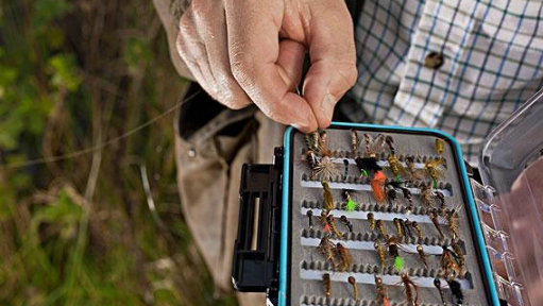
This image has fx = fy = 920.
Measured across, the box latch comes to 0.9 in.
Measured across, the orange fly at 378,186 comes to 0.3 in.
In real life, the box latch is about 3.0 in long.
